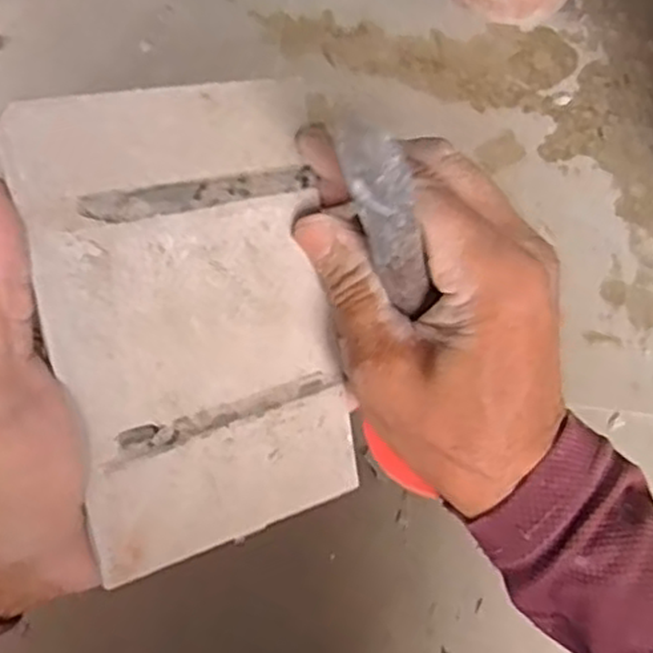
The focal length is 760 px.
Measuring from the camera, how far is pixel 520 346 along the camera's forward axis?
22.9 cm

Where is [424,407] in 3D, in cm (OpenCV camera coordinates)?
(3.1, 2.5, 23.6)

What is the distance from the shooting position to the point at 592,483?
0.819ft

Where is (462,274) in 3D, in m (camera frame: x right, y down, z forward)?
(0.041, -0.016, 0.226)

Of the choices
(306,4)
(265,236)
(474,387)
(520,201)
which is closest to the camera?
(474,387)

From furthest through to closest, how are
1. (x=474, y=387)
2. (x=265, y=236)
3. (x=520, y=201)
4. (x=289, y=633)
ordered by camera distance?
1. (x=520, y=201)
2. (x=289, y=633)
3. (x=265, y=236)
4. (x=474, y=387)

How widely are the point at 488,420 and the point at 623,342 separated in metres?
0.56

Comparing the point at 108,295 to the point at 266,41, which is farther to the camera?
the point at 266,41

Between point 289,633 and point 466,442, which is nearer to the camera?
point 466,442

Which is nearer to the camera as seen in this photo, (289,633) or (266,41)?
(289,633)

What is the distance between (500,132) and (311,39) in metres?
0.25

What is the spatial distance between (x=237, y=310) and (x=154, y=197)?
46 millimetres

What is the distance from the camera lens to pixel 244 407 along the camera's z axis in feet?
0.85

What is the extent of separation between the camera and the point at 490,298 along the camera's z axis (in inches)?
8.79

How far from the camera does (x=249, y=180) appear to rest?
0.812 ft

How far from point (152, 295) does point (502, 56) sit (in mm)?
759

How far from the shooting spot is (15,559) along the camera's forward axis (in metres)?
0.23

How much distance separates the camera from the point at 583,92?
85.5 cm

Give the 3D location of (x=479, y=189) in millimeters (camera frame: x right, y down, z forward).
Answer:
(50, -44, 244)

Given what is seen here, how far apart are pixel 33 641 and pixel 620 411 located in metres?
0.55

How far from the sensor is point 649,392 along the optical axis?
718 millimetres

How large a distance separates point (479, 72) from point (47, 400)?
0.77 m

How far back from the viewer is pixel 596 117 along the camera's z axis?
84.1cm
